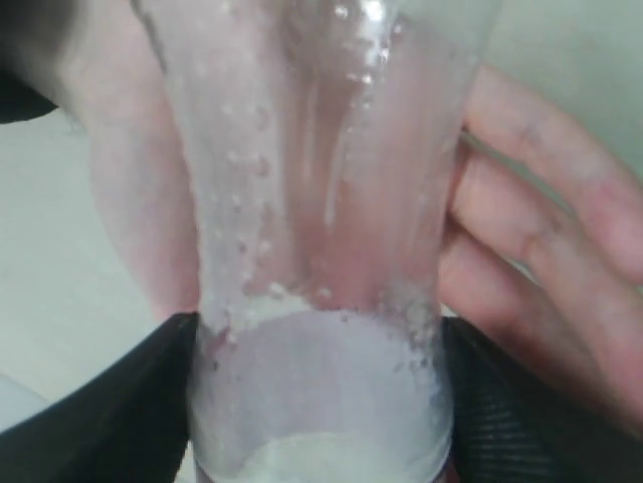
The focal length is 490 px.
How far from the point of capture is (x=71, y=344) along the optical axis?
0.370 metres

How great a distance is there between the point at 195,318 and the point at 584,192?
87 millimetres

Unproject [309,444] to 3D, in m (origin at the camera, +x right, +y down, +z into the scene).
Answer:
(-0.002, 0.040, 0.090)

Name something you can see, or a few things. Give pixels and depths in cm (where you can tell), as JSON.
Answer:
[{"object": "palm", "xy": [544, 242], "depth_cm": 11.4}, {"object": "bottle", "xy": [322, 202]}]

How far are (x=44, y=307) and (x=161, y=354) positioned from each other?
0.307m

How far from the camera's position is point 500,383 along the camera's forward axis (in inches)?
3.40

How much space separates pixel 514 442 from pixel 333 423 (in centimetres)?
3.0

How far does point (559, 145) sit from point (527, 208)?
17 millimetres

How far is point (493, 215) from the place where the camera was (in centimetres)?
11.8

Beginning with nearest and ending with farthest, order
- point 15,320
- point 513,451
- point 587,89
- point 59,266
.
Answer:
point 513,451 → point 587,89 → point 59,266 → point 15,320

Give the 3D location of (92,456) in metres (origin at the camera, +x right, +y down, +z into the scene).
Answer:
(-0.029, 0.030, 0.064)

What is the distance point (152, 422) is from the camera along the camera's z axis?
0.087 m

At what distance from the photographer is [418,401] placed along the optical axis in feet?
0.308

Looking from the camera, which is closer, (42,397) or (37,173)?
(37,173)

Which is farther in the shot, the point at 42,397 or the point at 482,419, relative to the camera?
the point at 42,397

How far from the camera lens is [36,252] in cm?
31.4

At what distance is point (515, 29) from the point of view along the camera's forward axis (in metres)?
0.159

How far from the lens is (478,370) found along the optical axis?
0.306ft
